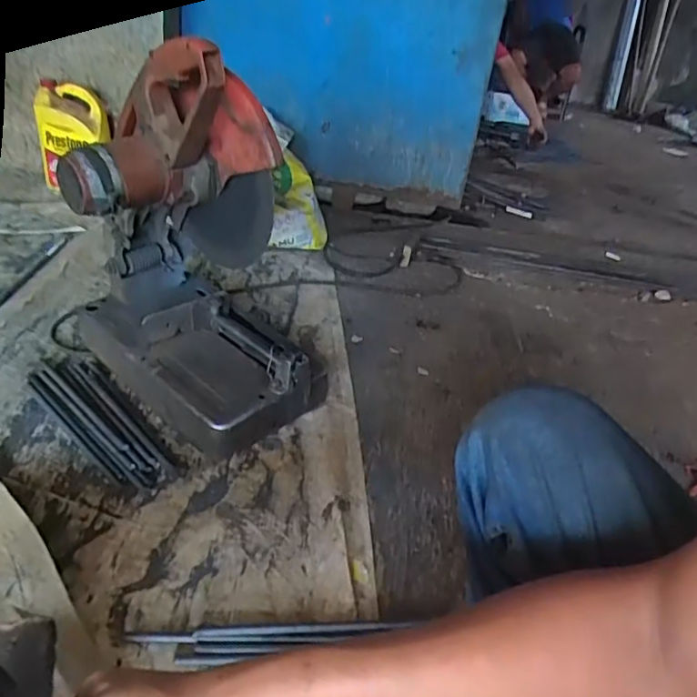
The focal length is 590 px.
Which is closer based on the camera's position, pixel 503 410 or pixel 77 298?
pixel 503 410

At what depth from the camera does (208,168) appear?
3.308 feet

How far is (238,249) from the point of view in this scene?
3.685 feet

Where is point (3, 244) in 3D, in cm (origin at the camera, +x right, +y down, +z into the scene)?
(-85.3, -25.7, 145.6)

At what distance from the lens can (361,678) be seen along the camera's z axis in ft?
1.012

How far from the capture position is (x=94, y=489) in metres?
0.871

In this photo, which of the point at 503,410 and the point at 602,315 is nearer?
the point at 503,410

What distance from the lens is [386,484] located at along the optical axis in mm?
948

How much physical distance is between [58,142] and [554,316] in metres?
1.454

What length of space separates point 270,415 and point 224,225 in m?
0.366

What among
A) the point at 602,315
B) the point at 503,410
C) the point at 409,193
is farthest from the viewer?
the point at 409,193

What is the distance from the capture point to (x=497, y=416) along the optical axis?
0.428 m

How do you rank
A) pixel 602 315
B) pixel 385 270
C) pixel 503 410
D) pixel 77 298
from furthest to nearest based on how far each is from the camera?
pixel 385 270 → pixel 602 315 → pixel 77 298 → pixel 503 410

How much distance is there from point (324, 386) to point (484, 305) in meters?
0.543

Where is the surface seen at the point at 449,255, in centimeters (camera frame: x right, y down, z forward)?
(29.2, -27.1, 171.1)

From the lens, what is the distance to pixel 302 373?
97.8cm

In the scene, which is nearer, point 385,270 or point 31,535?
point 31,535

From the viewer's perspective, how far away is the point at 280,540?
829 millimetres

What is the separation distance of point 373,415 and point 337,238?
78.4 cm

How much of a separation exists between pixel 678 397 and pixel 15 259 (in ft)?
4.894

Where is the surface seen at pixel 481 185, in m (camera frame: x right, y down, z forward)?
(0.547, -0.670, 2.418)

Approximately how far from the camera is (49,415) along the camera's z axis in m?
0.990

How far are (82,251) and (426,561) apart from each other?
110.9 centimetres
